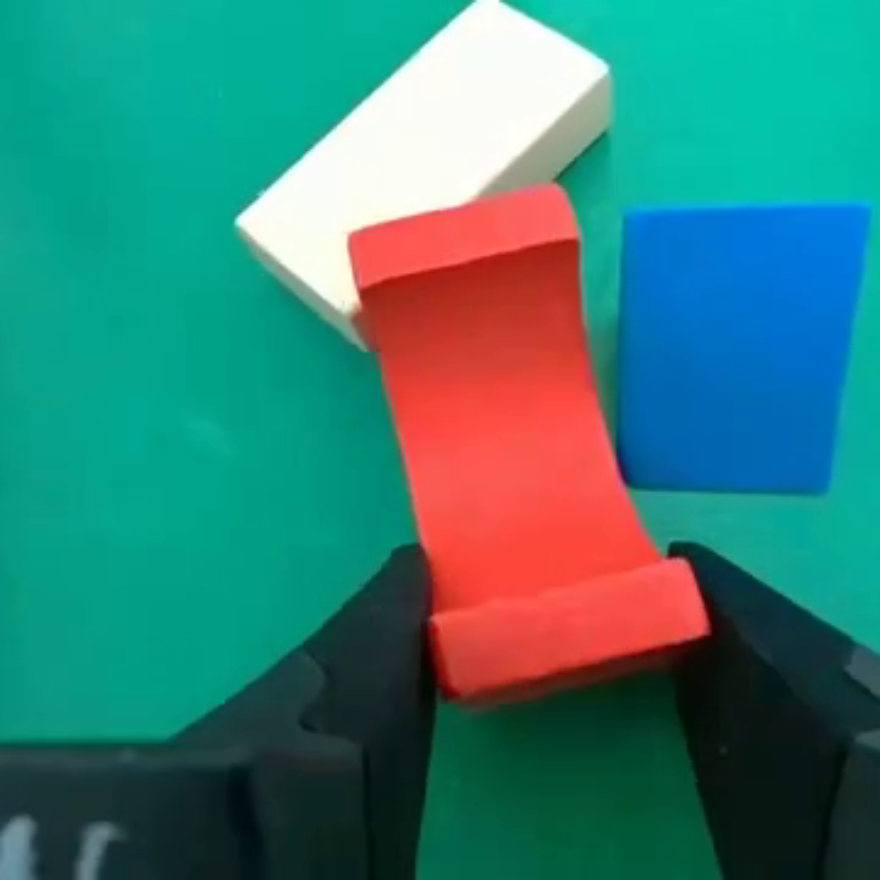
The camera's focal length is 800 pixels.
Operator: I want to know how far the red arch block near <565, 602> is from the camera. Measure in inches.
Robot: 3.5 in
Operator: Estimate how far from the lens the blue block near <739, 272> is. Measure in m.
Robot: 0.109 m
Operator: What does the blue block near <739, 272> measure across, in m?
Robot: 0.031 m
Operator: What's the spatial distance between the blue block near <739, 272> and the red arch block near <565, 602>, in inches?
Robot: 2.1 in
